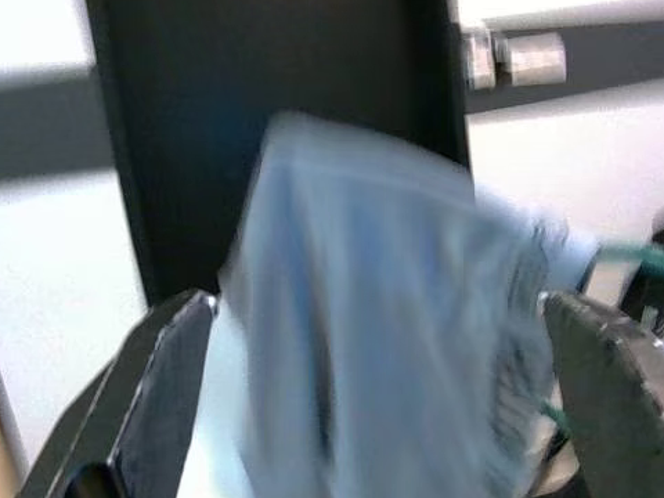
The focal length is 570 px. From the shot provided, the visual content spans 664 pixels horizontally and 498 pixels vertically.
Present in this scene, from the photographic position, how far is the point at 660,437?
0.072 m

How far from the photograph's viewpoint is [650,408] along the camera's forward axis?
7.5 cm

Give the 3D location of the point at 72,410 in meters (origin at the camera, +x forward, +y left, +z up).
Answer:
(0.076, 0.035, -0.022)

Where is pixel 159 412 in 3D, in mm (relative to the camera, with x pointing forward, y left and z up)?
(82, 25, -24)

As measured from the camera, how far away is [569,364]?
10.2cm

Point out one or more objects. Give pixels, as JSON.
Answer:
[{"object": "blue garment", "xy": [388, 363]}]

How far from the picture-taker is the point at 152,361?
0.082m

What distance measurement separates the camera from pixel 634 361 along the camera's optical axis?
3.17 inches

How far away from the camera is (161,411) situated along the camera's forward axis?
0.272 ft

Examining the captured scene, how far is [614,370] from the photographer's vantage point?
0.277 feet

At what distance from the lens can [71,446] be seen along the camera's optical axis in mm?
70
